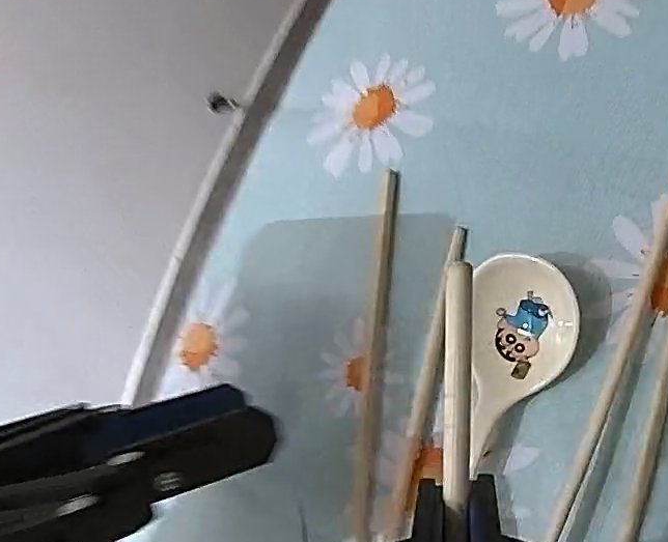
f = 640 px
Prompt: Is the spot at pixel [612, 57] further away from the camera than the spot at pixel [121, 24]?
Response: No.

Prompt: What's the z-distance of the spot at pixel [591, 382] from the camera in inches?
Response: 7.4 inches.

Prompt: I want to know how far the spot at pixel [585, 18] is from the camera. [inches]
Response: 9.1 inches.

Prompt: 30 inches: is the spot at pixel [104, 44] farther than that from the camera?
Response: Yes.

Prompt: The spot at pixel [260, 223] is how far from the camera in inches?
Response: 11.5 inches.

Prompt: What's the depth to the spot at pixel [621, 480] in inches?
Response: 6.9 inches.

